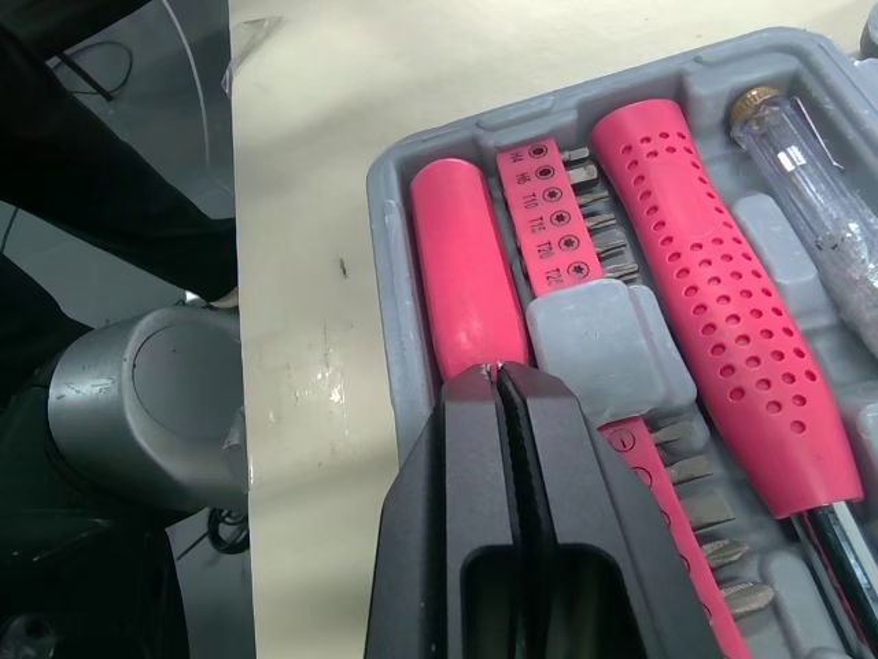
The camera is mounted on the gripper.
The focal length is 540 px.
**Question:** From end to end, how long is the dotted pink handle at column 714, row 273?
A: 10.0 centimetres B: 4.6 centimetres C: 22.0 centimetres D: 2.1 centimetres
**Answer:** A

**Question:** Give me the range from the camera to the smooth pink handle at column 465, row 260.
A: 27.1 centimetres B: 12.4 centimetres
**Answer:** B

**Question:** Is the width of the dotted pink handle at column 714, row 273 above 5 centimetres?
A: No B: Yes
**Answer:** A

**Question:** distance from camera to the dotted pink handle at column 714, row 273?
A: 11.3 centimetres B: 26.2 centimetres C: 17.2 centimetres D: 7.4 centimetres
**Answer:** A

